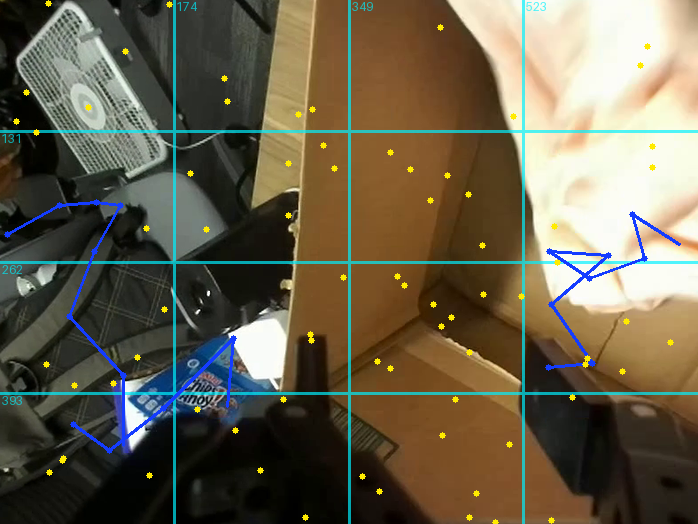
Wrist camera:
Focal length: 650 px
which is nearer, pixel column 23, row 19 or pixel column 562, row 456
Pixel column 562, row 456

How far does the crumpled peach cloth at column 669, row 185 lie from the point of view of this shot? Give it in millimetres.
237 millimetres

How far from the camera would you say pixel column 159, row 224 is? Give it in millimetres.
1356 millimetres

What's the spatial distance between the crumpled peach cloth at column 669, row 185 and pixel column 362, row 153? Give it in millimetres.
218 millimetres

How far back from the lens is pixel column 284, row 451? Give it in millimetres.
111 millimetres

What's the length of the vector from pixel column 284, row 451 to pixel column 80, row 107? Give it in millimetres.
2215 millimetres

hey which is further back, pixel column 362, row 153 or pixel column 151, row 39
Pixel column 151, row 39

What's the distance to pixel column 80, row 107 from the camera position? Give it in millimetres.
2080 millimetres

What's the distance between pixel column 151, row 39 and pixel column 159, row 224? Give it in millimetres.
871 millimetres

